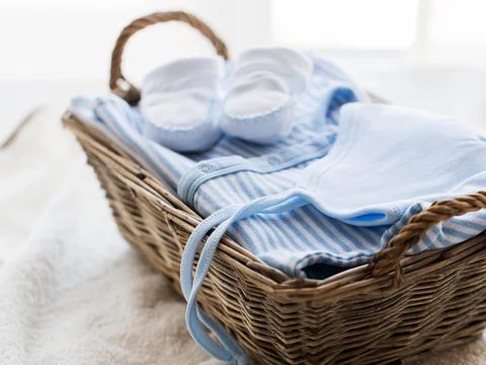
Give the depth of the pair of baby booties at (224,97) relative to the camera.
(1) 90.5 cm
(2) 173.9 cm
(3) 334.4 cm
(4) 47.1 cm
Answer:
1
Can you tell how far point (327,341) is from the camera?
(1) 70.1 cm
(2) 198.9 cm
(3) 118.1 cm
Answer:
1
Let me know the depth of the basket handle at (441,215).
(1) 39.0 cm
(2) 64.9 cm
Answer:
2
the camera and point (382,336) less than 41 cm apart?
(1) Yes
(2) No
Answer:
2
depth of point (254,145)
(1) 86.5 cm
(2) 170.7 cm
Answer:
1
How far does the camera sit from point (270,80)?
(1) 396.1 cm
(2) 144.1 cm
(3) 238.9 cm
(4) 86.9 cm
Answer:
4
